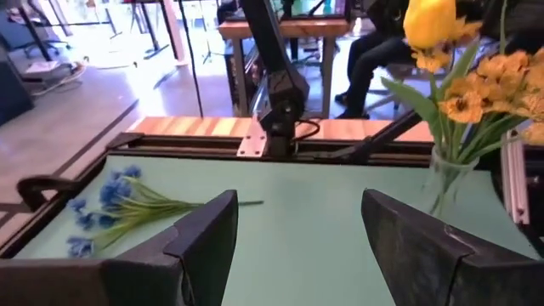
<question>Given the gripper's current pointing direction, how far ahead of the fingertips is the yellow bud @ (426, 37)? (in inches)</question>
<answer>Around 5.0 inches to go.</answer>
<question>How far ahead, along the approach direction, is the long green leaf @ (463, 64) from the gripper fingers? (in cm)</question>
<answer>13.8 centimeters in the pointing direction.</answer>
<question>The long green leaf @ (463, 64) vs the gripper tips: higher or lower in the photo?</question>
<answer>In the photo, the long green leaf @ (463, 64) appears higher than the gripper tips.</answer>
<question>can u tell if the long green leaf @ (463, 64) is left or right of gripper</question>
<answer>Looks like right.</answer>
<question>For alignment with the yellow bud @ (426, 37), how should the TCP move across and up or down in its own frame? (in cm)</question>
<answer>In the gripper's own frame, pointing the fingers straight at the yellow bud @ (426, 37) calls for a shift of 10.4 centimeters to the right and 6.9 centimeters up.</answer>
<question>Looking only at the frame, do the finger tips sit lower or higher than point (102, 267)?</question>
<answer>In the frame, the finger tips appear higher than point (102, 267).</answer>
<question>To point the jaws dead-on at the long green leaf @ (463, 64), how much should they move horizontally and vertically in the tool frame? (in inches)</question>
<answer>You'd move 5.6 inches to the right and 2.0 inches up.</answer>
